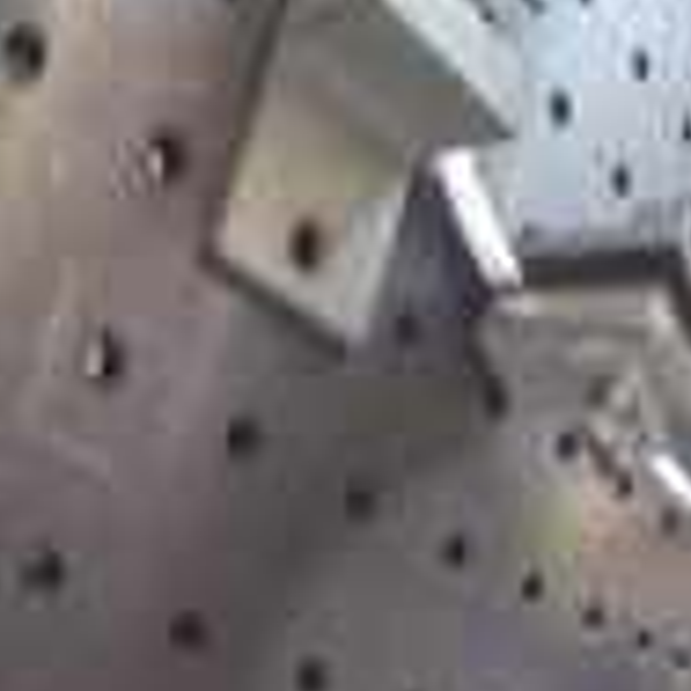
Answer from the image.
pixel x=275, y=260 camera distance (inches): 4.8
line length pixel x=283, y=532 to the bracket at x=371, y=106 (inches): 2.2
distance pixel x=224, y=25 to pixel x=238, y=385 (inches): 1.7
